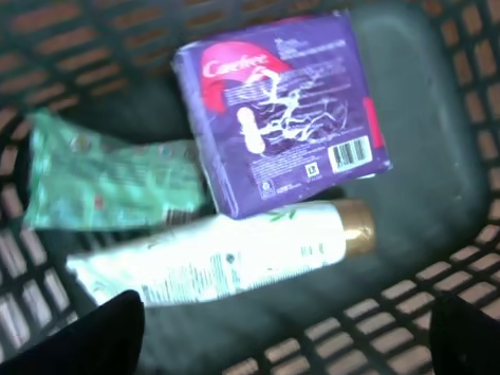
1. Should an alarm that triggers when the white tube is right of the gripper in the camera view stay silent?
yes
2. After img = np.fliplr(img), which side of the green pouch is the white tube on, left or right?
left
3. If you faced the camera, which of your ears, left or right, would be farther from the green pouch?
left
